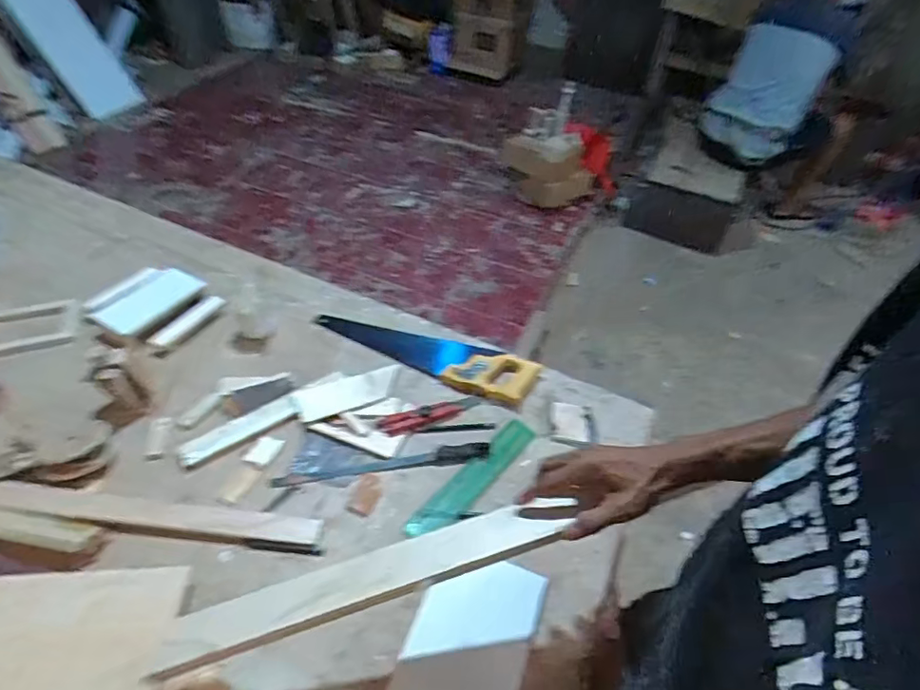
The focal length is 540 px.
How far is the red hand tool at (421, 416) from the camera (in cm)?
83.5
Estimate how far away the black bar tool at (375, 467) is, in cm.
78.0
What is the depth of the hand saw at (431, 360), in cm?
92.9
